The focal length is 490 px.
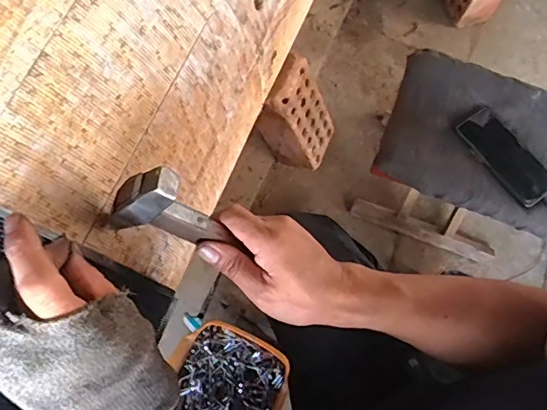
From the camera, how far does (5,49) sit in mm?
331

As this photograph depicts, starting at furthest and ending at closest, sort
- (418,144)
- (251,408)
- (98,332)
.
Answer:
(418,144), (251,408), (98,332)

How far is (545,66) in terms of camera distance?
1086 millimetres

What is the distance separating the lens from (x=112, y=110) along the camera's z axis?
1.270 ft

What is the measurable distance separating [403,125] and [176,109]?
0.43 meters

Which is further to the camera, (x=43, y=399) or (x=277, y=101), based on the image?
(x=277, y=101)

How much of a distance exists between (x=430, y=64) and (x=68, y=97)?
0.60 meters

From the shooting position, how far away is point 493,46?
1.11 m

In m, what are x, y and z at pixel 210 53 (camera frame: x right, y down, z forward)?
(-0.059, -0.143, 0.463)

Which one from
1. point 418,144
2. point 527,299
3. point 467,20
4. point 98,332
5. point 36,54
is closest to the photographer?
point 98,332

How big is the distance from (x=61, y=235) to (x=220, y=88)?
21.2 cm

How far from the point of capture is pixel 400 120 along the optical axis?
2.489 ft

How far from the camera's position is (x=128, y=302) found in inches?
13.17

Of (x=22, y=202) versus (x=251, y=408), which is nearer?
(x=22, y=202)

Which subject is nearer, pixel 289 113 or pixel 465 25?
pixel 289 113

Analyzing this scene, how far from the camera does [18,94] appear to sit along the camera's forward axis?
0.34 meters

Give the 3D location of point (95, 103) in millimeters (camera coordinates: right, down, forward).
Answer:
(-135, -78, 376)

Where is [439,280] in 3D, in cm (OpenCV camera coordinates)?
(14.9, 6.7, 42.8)

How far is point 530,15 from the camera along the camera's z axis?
114.6 centimetres

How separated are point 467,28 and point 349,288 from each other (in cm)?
92.1

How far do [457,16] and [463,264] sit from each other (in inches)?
22.71

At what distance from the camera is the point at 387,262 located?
0.96 meters

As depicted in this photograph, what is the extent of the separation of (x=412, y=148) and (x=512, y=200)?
0.16 m
